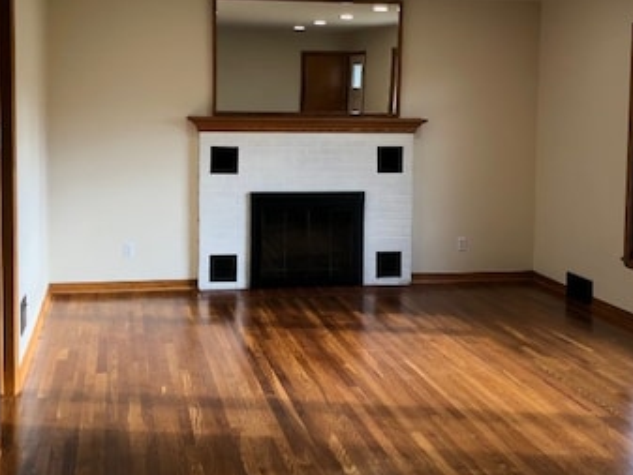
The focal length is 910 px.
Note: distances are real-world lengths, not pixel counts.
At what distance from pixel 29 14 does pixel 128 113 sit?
1.56 m

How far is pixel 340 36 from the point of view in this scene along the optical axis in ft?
22.7

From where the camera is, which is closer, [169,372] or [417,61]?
[169,372]

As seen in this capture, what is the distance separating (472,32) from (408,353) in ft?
9.88

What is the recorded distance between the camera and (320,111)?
23.0 ft

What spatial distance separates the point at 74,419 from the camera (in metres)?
4.18

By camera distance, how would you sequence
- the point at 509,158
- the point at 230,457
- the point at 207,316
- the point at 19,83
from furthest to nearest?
the point at 509,158 > the point at 207,316 > the point at 19,83 > the point at 230,457

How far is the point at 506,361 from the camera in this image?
5.20 metres

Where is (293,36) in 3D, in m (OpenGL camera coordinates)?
(-0.17, 1.52, -6.85)

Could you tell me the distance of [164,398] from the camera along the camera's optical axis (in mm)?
4478

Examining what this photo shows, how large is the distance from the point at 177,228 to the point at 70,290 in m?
0.90

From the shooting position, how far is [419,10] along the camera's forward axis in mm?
7051

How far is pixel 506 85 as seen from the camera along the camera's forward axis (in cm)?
726

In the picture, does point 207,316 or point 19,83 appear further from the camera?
point 207,316

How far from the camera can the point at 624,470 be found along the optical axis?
3.68m

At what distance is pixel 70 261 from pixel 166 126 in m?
1.22

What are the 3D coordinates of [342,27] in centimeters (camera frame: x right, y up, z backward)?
(20, 161, -690)

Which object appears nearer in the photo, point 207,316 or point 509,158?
point 207,316

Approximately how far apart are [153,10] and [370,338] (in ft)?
9.66

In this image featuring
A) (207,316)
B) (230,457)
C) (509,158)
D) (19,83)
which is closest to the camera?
(230,457)

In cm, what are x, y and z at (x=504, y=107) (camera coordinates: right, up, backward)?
(151, 104, -729)

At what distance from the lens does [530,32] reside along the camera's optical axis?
7.25m

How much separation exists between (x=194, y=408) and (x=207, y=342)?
1187 mm
